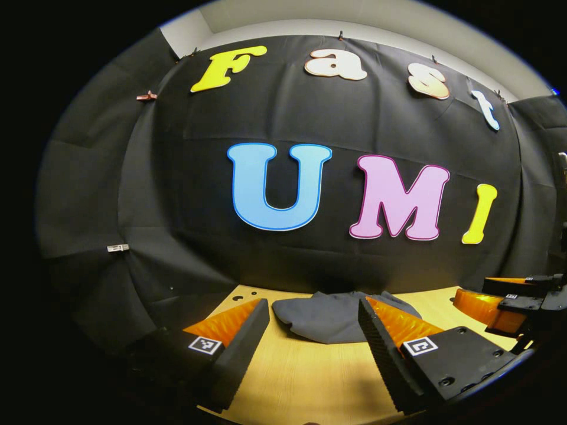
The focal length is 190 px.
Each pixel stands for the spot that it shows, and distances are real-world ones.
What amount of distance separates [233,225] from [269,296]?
1.202 feet

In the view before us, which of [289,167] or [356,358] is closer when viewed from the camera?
[356,358]

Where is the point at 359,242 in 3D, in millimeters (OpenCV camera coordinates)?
(254, 114, 586)

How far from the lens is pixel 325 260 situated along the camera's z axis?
0.63 m

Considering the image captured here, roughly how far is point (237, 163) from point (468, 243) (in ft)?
3.18

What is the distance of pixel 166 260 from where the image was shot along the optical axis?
65.4cm

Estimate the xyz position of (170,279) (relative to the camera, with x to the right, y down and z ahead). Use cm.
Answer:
(-49.3, 30.9, 65.1)

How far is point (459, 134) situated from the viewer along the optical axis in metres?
0.42

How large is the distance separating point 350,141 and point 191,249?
0.76 metres

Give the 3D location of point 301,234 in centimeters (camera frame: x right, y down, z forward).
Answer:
(5.8, 8.3, 61.5)

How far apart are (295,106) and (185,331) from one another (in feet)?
2.17

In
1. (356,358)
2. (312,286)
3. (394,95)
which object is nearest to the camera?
(356,358)

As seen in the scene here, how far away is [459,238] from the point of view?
1.636 feet

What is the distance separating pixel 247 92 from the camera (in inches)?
21.06

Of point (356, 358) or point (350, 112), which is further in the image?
point (350, 112)

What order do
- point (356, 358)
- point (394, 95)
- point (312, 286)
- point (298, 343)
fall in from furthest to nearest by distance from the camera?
point (312, 286) > point (394, 95) > point (298, 343) > point (356, 358)

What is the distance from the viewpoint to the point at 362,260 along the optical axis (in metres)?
0.61

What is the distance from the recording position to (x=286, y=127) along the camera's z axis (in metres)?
0.55

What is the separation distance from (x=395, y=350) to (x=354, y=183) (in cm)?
55.2

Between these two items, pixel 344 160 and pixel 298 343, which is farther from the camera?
pixel 344 160

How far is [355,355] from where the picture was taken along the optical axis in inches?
12.88

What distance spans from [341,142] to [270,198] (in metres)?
0.30

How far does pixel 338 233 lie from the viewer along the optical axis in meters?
0.59
